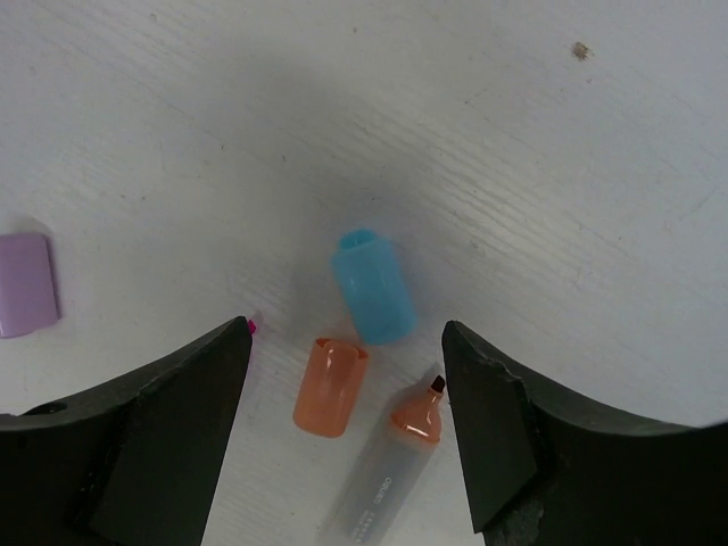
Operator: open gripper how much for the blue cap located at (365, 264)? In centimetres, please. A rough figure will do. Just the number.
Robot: 2
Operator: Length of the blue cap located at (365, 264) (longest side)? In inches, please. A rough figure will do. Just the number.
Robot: 2
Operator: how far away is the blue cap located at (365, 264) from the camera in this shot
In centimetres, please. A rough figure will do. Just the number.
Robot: 17
